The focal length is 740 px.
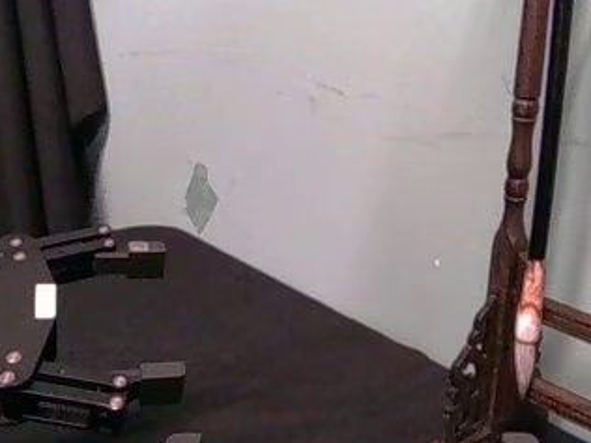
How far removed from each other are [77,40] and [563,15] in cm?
71.5

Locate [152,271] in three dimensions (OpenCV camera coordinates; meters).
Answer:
(-0.069, 0.024, 0.358)

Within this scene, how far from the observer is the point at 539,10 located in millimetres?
334

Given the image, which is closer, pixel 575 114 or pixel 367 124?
pixel 575 114

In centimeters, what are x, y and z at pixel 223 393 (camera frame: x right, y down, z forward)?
(-4.8, 11.5, 49.4)

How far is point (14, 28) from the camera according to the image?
884 millimetres

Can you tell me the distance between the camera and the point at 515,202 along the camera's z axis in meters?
0.368

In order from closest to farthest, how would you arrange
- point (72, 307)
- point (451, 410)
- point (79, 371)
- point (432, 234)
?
point (79, 371) < point (451, 410) < point (432, 234) < point (72, 307)

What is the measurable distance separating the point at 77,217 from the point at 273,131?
433 mm

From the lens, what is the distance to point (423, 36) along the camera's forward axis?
1.592 ft

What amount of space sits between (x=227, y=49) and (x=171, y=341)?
0.278 m

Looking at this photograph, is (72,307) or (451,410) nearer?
(451,410)

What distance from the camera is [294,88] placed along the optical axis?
61.1cm

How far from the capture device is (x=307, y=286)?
2.123 feet

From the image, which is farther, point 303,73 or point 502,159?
point 303,73

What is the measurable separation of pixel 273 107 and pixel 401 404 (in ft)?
0.939

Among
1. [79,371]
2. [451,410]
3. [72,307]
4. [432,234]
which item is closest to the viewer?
[79,371]

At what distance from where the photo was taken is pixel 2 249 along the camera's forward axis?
13.36 inches

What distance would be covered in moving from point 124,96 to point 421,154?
487 millimetres

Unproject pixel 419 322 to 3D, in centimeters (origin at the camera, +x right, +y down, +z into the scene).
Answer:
(9.2, 7.4, 53.9)

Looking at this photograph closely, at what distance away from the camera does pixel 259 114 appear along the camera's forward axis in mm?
661

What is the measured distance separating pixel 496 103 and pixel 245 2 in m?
0.282

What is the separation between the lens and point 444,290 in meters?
0.514
